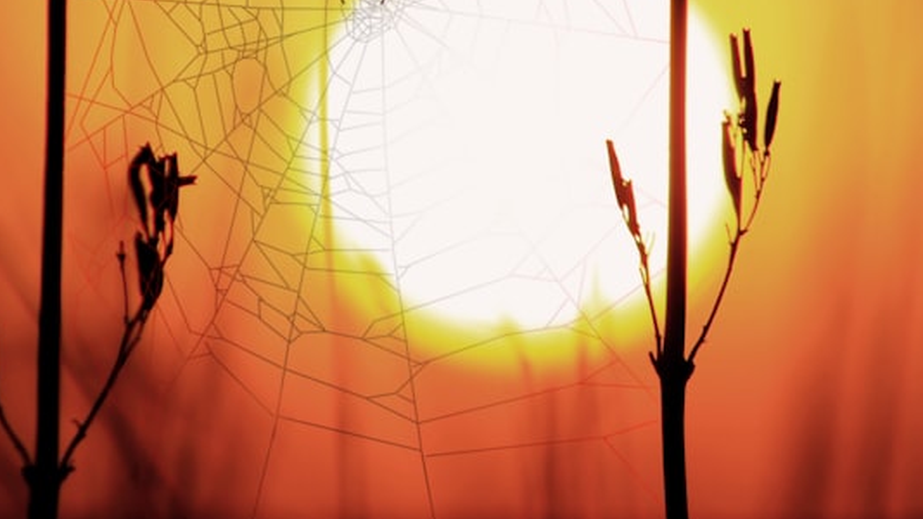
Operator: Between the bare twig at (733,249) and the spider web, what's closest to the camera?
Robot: bare twig
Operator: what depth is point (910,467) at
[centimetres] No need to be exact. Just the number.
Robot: 54
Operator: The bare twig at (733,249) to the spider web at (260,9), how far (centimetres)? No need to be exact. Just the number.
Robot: 20
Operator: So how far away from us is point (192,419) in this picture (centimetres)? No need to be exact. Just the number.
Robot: 54
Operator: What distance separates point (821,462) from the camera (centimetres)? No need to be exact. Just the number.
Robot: 53
